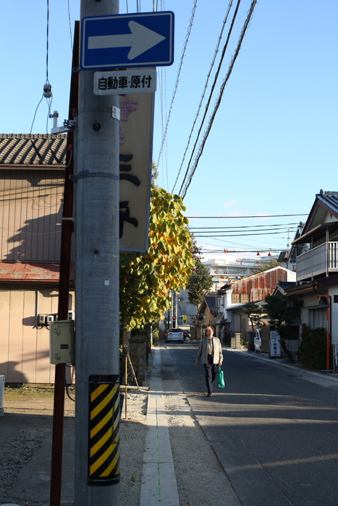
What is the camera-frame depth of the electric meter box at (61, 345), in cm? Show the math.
Edge pixels: (62, 320), (61, 363)
Physical size parallel to the image plane ≈ 35.0 cm
Size in the image = √((62 − 61)² + (363 − 320)²) = 43 px
Focal length ≈ 480 px
Depth = focal length × physical size / size in the image = 480 × 35.0 / 43 = 390.7 cm
